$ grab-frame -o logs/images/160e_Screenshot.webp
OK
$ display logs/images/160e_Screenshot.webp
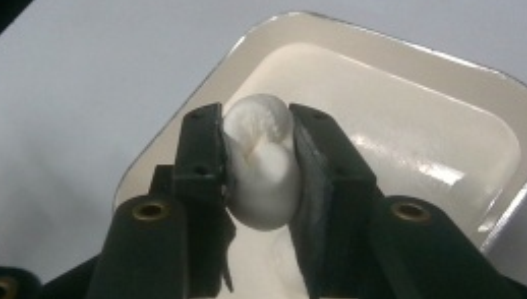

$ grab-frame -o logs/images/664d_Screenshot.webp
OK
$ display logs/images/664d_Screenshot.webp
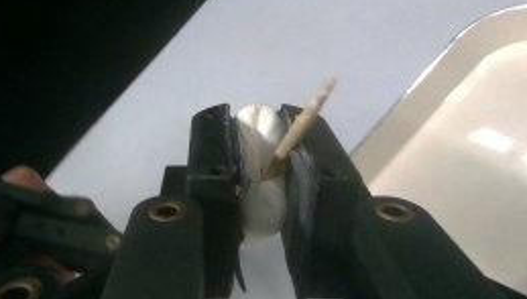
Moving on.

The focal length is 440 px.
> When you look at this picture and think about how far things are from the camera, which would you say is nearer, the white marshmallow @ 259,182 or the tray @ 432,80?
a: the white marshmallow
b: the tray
a
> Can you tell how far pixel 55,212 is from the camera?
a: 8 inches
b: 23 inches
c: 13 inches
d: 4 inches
a
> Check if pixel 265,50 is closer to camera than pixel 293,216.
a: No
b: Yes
a
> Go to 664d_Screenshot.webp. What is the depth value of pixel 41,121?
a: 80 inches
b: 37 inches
b
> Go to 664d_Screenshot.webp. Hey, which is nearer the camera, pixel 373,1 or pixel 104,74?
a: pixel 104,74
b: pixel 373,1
b
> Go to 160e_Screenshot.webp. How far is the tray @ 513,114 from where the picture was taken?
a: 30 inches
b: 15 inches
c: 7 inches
c
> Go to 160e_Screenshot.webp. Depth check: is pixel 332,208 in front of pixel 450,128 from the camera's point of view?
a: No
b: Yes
b
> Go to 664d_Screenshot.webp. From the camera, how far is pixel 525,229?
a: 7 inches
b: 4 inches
a
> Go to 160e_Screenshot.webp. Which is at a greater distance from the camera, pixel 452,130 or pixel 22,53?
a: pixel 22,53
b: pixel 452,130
a
